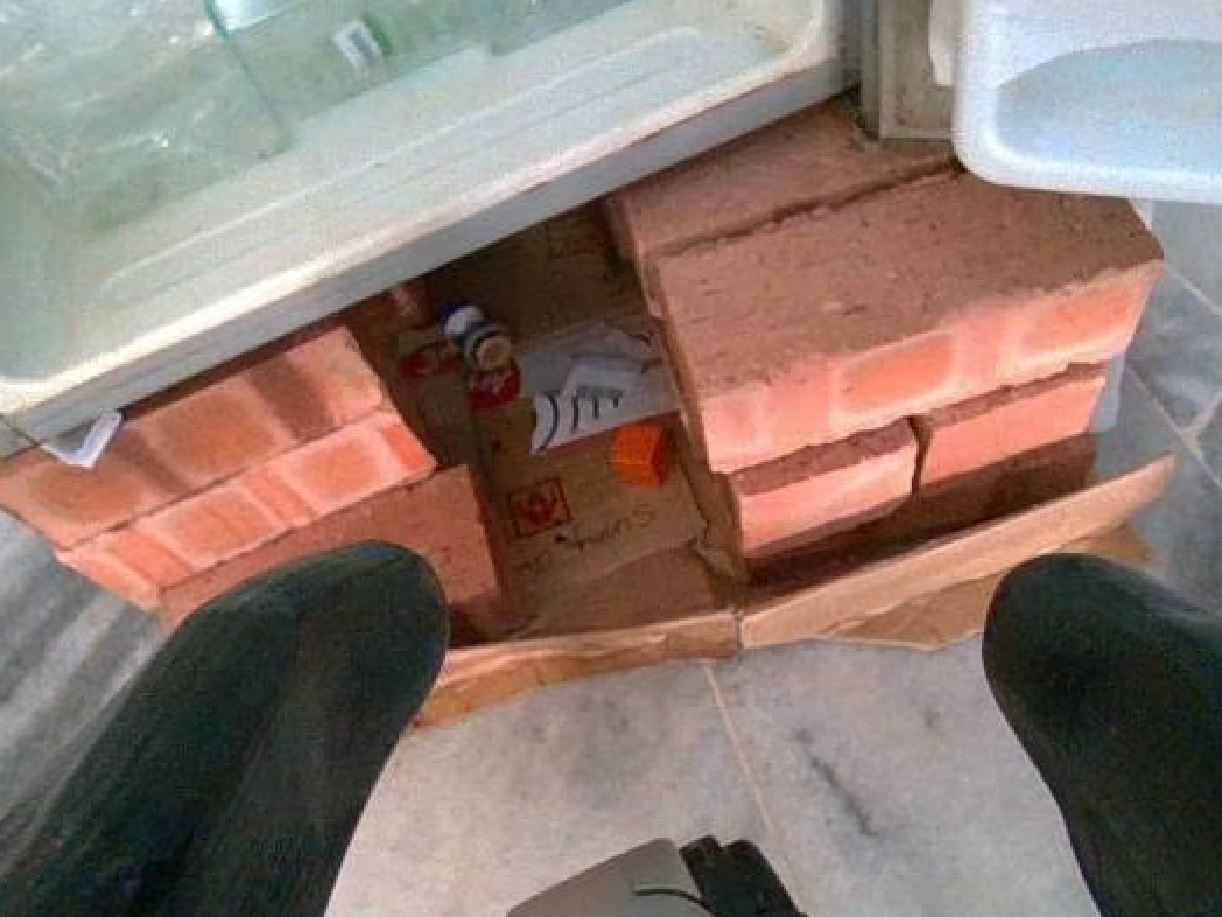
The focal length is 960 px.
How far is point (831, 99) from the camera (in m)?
0.444
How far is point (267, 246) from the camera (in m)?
0.419
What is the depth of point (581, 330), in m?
0.656
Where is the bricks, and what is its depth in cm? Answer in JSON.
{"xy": [875, 330], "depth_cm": 39.1}
